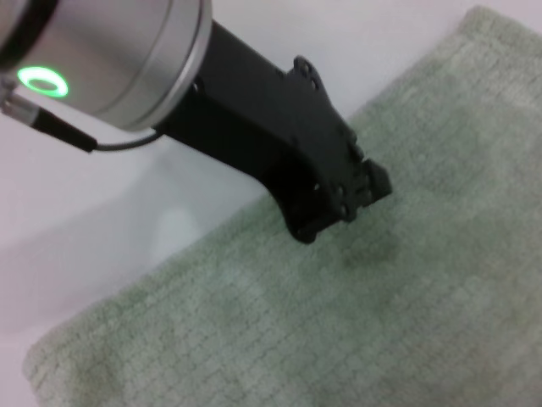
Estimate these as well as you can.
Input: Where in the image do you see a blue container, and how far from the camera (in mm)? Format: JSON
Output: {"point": null, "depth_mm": null}
